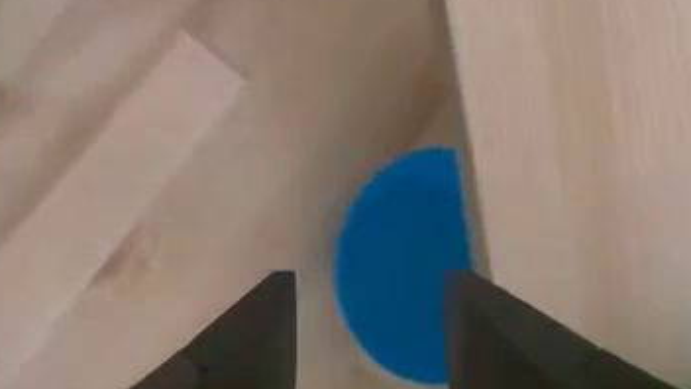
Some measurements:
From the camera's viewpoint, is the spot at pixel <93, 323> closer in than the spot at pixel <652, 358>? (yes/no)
No.
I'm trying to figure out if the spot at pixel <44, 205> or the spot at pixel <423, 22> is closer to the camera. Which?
Going with the spot at pixel <44, 205>.
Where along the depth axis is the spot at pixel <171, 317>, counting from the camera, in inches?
13 inches, roughly.
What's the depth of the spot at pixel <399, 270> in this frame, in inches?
Maybe 14 inches.
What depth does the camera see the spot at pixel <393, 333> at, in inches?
13 inches from the camera.
